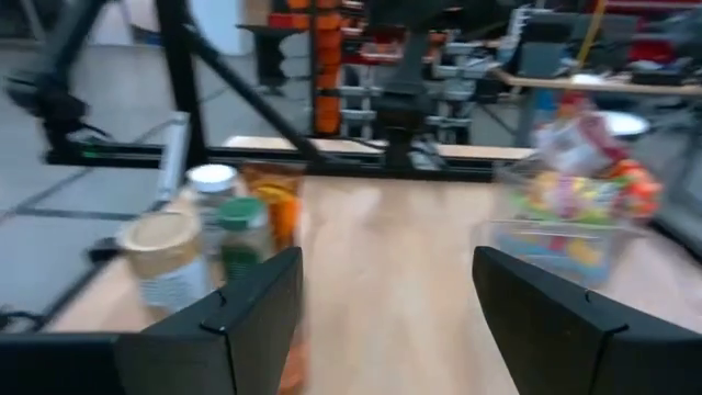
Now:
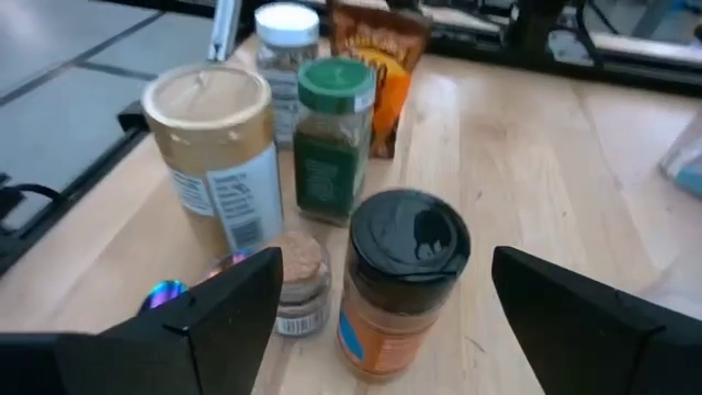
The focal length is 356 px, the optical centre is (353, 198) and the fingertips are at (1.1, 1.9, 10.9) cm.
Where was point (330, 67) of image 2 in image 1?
[235, 204]
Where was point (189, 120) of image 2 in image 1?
[151, 246]
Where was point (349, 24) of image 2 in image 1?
[253, 172]
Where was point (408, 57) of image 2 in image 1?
[295, 188]
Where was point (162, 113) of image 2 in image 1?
[135, 244]
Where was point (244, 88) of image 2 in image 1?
[181, 222]
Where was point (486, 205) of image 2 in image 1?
[366, 278]
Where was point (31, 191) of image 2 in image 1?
[19, 315]
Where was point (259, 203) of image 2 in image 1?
[193, 293]
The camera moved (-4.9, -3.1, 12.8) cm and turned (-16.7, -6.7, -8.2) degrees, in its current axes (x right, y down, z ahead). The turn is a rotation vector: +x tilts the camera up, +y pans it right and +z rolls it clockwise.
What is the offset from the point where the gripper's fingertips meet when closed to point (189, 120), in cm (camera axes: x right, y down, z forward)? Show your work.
Match in image 1: (151, 246)
Lens distortion: small, but the shift is too small to rely on once the turn is undone
Depth ≈ 15.9 cm
Right of the camera = (x − centre x) × depth ÷ focal length = (189 − 353) × 15.9 ÷ 356 = -7.3 cm
Down from the camera = (y − centre y) × depth ÷ focal length = (120 − 198) × 15.9 ÷ 356 = -3.5 cm
From the fingertips = (right, down, depth) − fingertips = (-7.3, -3.5, 15.9) − (1.1, 1.9, 10.9) = (-8.4, -5.4, 5.0) cm
Between the fingers? no
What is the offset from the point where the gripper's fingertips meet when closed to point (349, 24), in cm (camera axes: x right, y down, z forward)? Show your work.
Match in image 1: (253, 172)
Lens distortion: small
With the camera's turn undone = (253, 172) rotated by (16.7, 6.7, 8.2) degrees = (304, 52)
Parallax in x = 304 − 349 = -45 px
Pixels from centre = 304 − 353 = -49 px
Depth = (focal length × move right − pixels from centre × move ahead) ÷ parallax = (356 × (-4.9) − (-49) × 12.8) ÷ (-45) = (-1744.4 − (-627.2)) ÷ (-45) = -1117.2 ÷ (-45) = 24.8 cm
Right of the camera = (x − centre x) × depth ÷ focal length = (349 − 353) × 24.8 ÷ 356 = -0.3 cm
Down from the camera = (y − centre y) × depth ÷ focal length = (24 − 198) × 24.8 ÷ 356 = -12.1 cm
From the fingertips = (right, down, depth) − fingertips = (-0.3, -12.1, 24.8) − (1.1, 1.9, 10.9) = (-1.4, -14.0, 13.9) cm
Between the fingers? no
